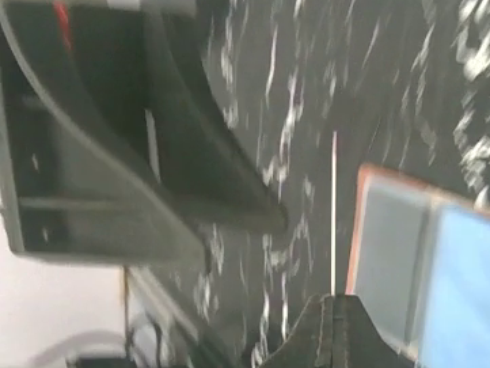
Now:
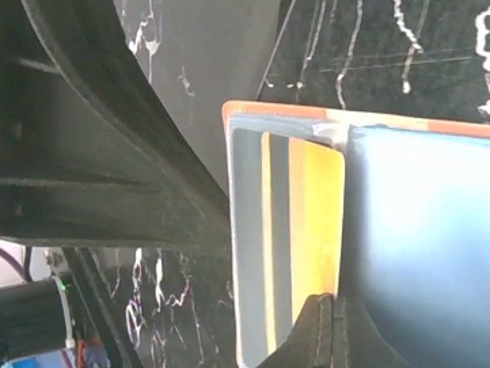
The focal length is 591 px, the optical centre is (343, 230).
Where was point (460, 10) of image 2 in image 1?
[447, 127]
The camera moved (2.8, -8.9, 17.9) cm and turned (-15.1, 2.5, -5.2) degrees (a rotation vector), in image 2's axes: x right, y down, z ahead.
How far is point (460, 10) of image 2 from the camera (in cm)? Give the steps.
Same point in image 1: (447, 127)
Lens distortion: small
With the camera's turn undone = (447, 127) rotated by (15.1, -2.5, 5.2) degrees = (445, -34)
Shift in y = -34 - 10 = -44 px
Pixels from centre = -34 - 230 = -264 px
Depth = (focal length * move down - pixels from centre * move ahead) / shift = (591 * (-8.9) - (-264) * 17.9) / (-44) = (-5259.9 - (-4725.6)) / (-44) = -534.3 / (-44) = 12.1 cm
